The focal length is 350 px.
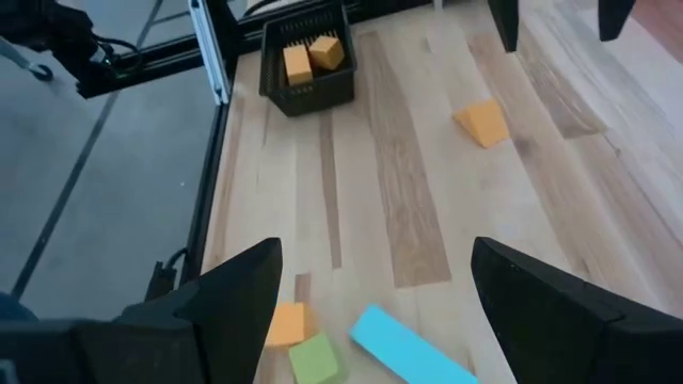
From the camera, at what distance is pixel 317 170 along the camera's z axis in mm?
376

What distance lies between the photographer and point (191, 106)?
1.661ft

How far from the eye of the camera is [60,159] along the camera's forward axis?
203.6 cm

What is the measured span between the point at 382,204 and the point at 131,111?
2353mm

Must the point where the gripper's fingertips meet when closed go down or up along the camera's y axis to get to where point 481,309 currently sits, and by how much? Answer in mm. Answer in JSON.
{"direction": "down", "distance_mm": 68}

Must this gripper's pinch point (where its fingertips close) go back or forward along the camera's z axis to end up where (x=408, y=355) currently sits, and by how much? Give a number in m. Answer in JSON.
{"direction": "forward", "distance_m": 0.133}

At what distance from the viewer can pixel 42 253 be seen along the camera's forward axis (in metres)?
1.64

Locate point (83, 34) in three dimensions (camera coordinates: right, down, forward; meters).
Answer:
(-0.413, -0.251, 0.539)

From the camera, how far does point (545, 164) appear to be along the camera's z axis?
314 millimetres

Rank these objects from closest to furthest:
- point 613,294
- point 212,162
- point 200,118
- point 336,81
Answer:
point 613,294
point 336,81
point 212,162
point 200,118

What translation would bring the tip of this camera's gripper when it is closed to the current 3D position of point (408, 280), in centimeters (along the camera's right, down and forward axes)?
(4.0, 5.2, 17.7)

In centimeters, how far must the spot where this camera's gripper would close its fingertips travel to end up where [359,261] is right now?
20.1

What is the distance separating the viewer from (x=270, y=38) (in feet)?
1.55

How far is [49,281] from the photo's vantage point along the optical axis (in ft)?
5.02

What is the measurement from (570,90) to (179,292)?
0.41 meters

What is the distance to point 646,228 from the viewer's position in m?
0.26

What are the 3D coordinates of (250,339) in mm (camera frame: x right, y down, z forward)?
(-23, 34, 81)

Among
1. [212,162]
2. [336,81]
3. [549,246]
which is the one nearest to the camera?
[549,246]

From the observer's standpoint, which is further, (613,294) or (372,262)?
(372,262)

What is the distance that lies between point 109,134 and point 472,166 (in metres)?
2.35

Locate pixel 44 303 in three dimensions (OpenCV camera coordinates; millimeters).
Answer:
(-1288, 464, 1464)

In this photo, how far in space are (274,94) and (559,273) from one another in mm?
365

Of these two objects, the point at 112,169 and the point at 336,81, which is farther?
the point at 112,169

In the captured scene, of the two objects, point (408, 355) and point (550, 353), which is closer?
point (550, 353)

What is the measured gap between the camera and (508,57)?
1.323 feet

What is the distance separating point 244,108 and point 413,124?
233mm

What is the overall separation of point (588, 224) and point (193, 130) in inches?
18.21
